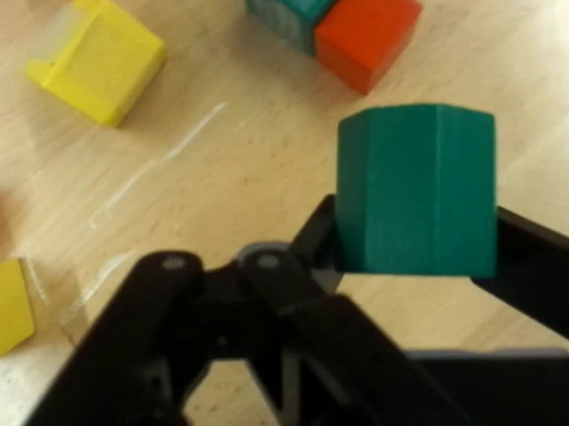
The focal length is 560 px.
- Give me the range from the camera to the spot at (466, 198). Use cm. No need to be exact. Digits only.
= 13
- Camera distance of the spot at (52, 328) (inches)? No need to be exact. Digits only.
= 10
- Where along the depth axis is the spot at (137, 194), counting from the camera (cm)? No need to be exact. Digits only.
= 26
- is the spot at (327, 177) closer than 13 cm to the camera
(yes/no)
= no
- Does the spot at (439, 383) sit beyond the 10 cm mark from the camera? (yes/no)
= no
